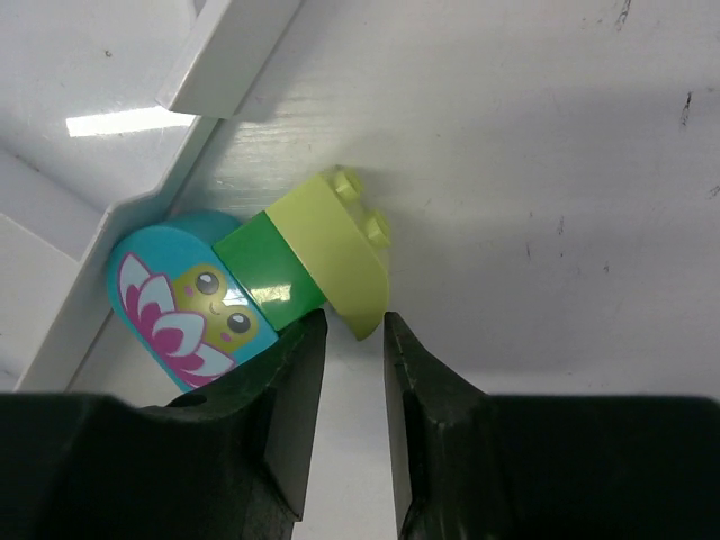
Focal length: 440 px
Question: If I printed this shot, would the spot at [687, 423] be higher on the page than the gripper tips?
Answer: no

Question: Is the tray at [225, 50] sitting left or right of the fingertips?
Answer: left

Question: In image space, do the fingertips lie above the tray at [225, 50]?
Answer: no

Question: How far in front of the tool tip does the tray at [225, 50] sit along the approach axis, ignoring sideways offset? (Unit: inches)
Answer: ~1.2 inches

